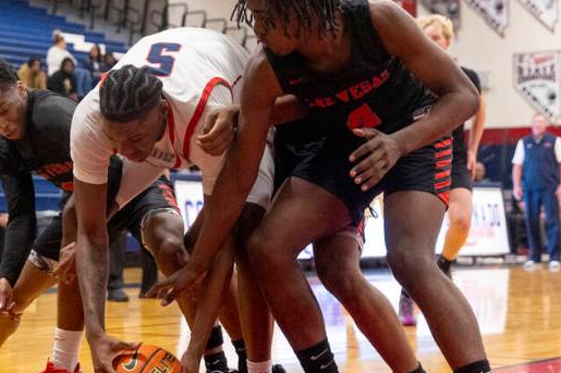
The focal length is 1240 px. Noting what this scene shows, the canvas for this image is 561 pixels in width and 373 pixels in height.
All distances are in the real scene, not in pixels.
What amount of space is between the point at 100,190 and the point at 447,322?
3.61 ft

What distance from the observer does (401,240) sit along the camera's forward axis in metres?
3.56

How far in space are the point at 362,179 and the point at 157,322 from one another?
486 centimetres

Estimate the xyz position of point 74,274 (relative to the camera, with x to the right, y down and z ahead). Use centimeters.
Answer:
(-69, 30, 415)

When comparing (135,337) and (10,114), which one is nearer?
(10,114)

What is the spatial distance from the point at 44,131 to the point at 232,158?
3.57 ft

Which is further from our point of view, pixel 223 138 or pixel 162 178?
pixel 162 178

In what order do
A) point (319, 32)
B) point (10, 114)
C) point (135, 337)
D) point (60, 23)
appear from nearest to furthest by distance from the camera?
point (319, 32), point (10, 114), point (135, 337), point (60, 23)

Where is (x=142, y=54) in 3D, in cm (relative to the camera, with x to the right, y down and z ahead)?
(-43, -41, 384)

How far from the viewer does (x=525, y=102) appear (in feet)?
79.9

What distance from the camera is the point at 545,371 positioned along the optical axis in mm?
5360

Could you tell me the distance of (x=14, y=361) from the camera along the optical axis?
5826 mm

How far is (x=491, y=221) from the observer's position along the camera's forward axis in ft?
55.3

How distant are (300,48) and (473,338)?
3.03ft

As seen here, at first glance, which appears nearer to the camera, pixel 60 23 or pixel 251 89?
pixel 251 89

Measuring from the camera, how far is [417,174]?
145 inches

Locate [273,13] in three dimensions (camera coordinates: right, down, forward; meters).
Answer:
(-0.02, -0.47, 3.36)

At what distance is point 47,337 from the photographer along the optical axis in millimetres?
6963

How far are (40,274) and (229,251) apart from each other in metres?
1.17

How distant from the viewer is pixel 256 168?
358 centimetres

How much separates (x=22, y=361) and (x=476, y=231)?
443 inches

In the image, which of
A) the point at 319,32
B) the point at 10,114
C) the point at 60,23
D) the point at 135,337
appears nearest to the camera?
the point at 319,32

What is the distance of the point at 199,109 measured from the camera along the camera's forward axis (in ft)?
12.0
